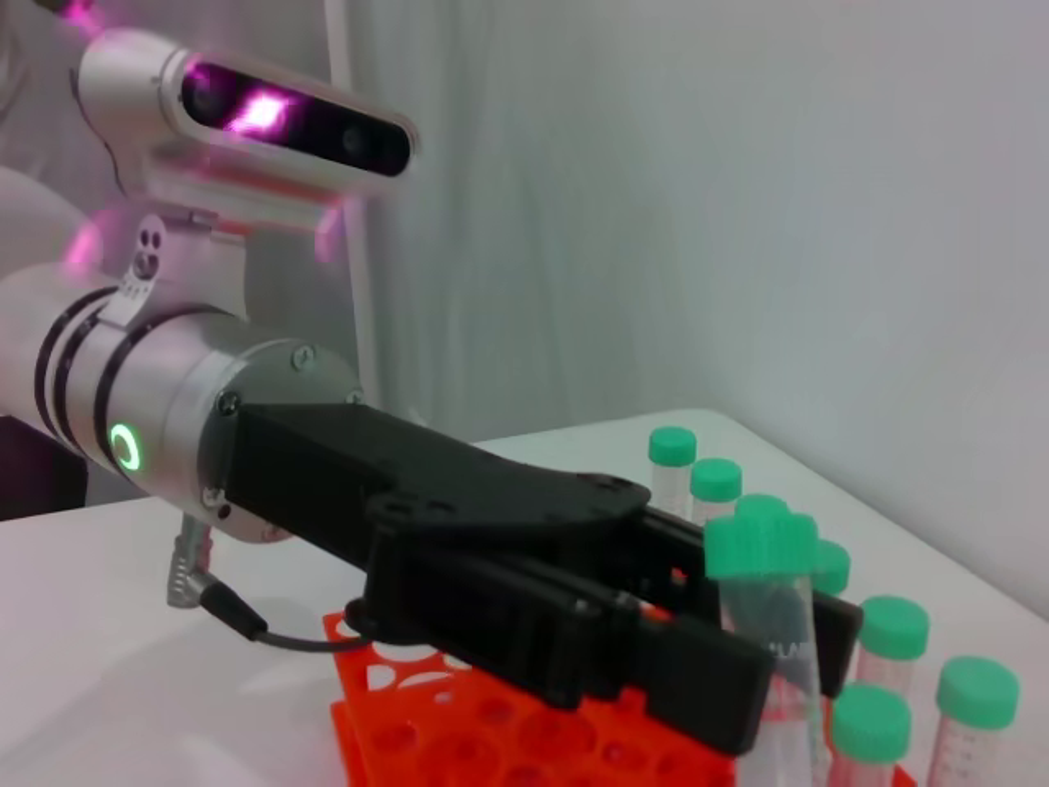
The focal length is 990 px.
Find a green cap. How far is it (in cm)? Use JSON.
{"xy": [977, 692], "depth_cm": 27.9}
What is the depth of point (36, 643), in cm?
49.3
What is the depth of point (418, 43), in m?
1.267
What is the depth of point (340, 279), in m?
1.616
